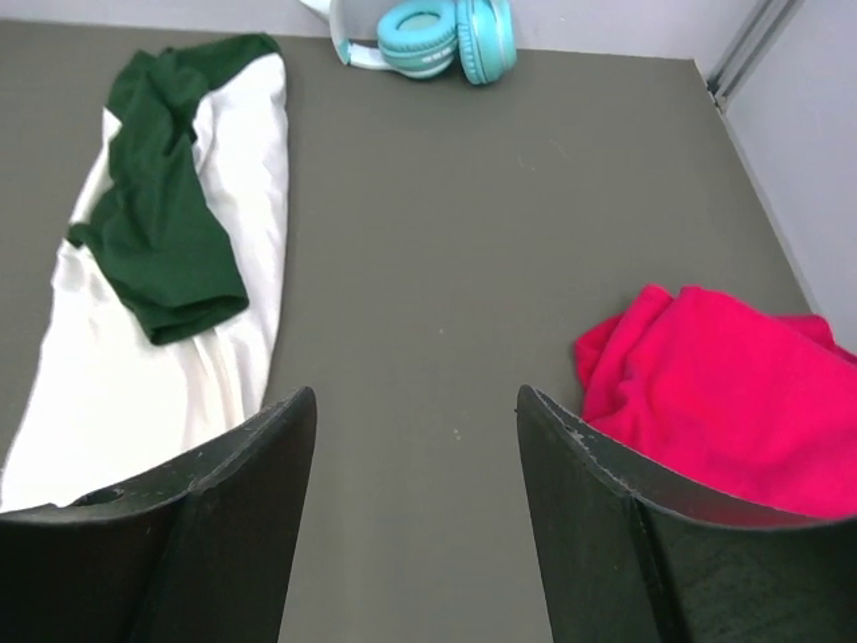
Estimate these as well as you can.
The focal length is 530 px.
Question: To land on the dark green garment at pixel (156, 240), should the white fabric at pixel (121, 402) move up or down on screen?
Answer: Up

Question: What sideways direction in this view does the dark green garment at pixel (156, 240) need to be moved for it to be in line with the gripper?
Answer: Right

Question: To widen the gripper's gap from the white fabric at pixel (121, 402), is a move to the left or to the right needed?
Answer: Right

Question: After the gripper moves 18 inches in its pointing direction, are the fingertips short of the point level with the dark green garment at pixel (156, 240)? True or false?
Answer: False

